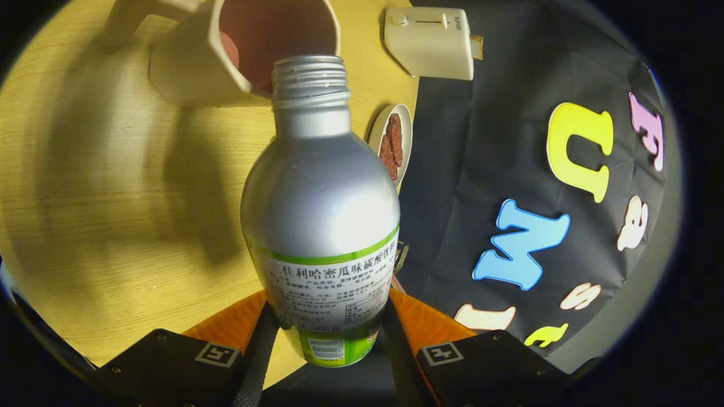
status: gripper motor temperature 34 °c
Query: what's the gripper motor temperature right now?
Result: 34 °c
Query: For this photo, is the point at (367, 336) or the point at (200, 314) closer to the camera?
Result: the point at (367, 336)
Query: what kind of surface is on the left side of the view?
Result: a yellowish wood-grain surface
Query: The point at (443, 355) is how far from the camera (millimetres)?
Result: 68 millimeters
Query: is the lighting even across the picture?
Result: no, it's brighter with a glare on the left and the corners fall off to black.
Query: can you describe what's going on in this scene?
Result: a silver bottle with a green-trimmed label is up close between the gripper's black and orange fingers. behind it are a pinkish container, a small white appliance and a little dish holding something reddish-brown on a wood-grain surface. to the right, colorful cutout letters lie on a wrinkled black sheet.
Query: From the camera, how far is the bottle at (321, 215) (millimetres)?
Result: 72 millimeters
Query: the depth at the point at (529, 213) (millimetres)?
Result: 596 millimeters
